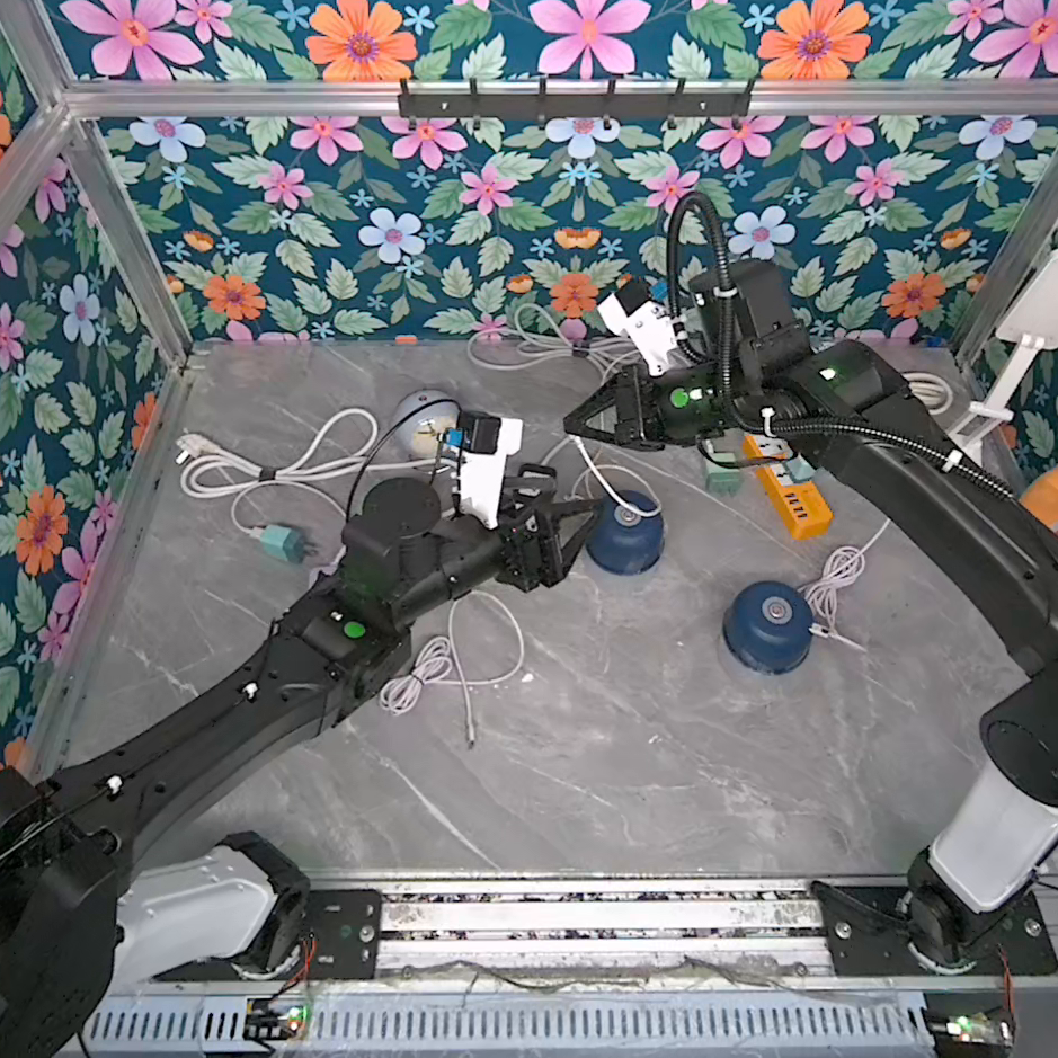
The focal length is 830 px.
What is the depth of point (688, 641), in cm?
93.9
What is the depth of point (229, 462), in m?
1.083
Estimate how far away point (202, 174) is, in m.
1.040
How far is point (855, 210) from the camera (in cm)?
109.0
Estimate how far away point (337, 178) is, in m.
1.049
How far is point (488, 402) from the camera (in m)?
1.167
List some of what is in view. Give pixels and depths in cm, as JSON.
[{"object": "blue meat grinder front", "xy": [766, 623], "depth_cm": 82.9}, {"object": "white usb cable coiled", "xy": [843, 566], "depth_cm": 96.6}, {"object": "white folding desk lamp", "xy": [1040, 314], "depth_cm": 86.8}]
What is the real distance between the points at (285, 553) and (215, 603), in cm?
9.7
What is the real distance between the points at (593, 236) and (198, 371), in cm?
61.3
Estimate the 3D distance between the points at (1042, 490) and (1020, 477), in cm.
13.6
